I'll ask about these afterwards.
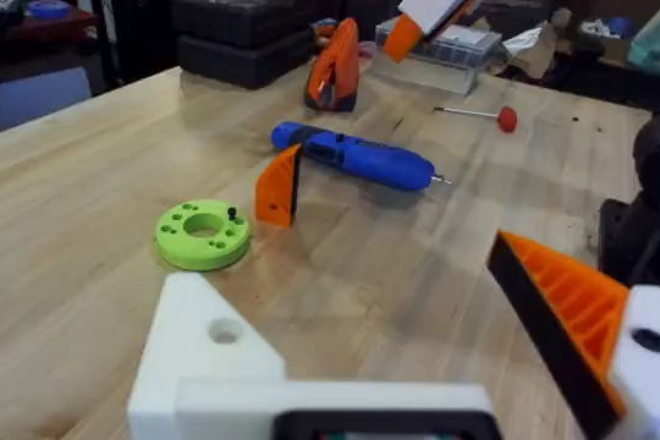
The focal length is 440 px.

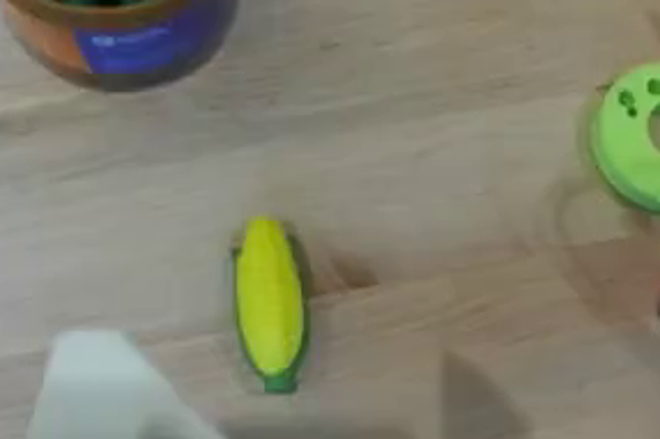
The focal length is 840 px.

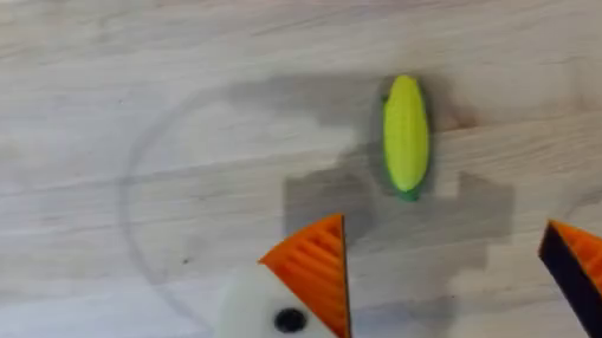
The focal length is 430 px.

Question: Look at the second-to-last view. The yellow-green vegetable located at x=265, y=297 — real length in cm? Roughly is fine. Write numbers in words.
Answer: nine centimetres

